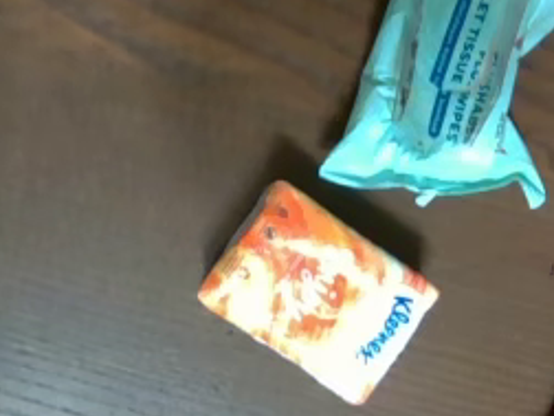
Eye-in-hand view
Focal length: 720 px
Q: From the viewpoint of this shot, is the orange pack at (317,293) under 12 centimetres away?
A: no
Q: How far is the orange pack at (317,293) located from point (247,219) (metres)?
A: 0.037 metres
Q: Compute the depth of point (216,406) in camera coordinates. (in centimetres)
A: 28.1 centimetres
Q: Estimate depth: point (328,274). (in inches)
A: 10.0 inches
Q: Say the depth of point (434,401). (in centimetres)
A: 29.2 centimetres
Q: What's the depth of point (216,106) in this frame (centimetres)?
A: 28.1 centimetres
